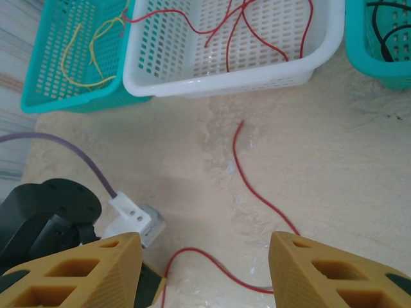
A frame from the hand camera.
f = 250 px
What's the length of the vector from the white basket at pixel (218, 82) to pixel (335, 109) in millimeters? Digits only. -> 150
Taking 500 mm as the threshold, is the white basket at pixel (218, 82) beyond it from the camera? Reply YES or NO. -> NO
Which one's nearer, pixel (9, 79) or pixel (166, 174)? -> pixel (166, 174)
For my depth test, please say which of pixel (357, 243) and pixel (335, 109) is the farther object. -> pixel (335, 109)
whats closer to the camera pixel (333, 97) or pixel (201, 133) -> pixel (333, 97)
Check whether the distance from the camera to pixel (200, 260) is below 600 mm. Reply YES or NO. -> YES
